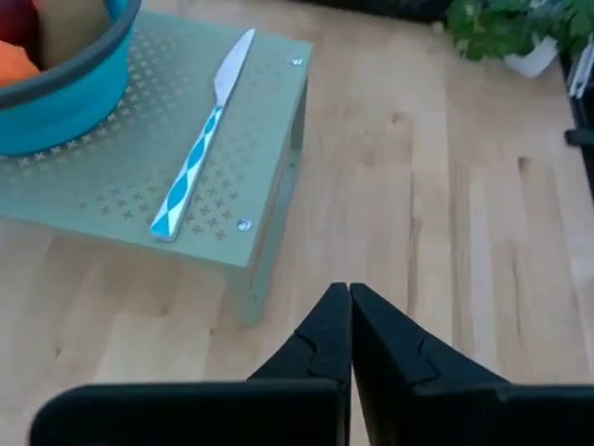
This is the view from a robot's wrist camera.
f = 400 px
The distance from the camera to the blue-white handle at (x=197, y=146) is 29.5 centimeters.
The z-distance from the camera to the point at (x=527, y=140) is 53.6 centimeters.
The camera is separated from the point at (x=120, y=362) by 36.9 centimeters.
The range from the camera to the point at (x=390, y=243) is 44.5 centimeters.
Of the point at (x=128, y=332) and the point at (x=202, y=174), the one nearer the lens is the point at (x=202, y=174).
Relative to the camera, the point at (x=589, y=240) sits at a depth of 46.2 centimeters.
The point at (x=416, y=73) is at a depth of 58.8 centimeters.
